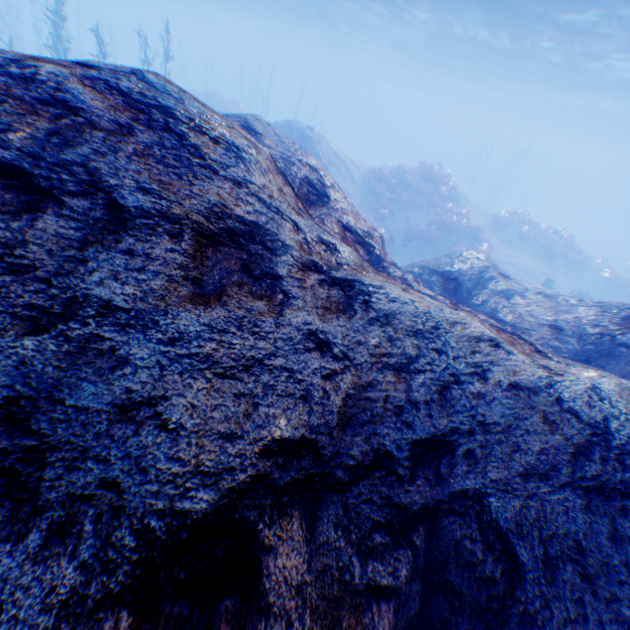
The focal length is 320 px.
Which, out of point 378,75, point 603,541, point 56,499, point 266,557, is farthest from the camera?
point 378,75

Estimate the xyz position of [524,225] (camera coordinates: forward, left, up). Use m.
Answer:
(23.64, -15.70, 6.69)

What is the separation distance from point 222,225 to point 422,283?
615 centimetres

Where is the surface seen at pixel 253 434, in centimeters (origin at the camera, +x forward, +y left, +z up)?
(187, 37, -71)

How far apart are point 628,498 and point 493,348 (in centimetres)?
136

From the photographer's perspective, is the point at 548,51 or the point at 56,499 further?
the point at 548,51

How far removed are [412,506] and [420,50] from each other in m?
40.4

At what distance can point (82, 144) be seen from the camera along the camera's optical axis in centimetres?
208

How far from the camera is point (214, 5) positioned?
38.1 meters

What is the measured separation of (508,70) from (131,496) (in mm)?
39875

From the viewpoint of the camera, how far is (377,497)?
2.23m

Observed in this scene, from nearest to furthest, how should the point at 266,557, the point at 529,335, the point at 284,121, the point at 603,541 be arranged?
the point at 266,557
the point at 603,541
the point at 529,335
the point at 284,121

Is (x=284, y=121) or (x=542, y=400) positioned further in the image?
(x=284, y=121)

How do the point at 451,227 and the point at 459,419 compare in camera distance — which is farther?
the point at 451,227

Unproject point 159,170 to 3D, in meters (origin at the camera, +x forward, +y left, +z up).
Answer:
(2.27, 1.12, 1.04)

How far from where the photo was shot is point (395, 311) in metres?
2.88

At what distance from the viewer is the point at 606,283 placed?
22578mm

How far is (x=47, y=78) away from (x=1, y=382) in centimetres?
214

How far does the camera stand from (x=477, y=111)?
60719 millimetres

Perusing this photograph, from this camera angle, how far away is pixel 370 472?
89.2 inches

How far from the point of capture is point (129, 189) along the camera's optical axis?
206 centimetres

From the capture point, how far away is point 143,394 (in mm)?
1657

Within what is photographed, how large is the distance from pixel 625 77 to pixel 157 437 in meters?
34.7
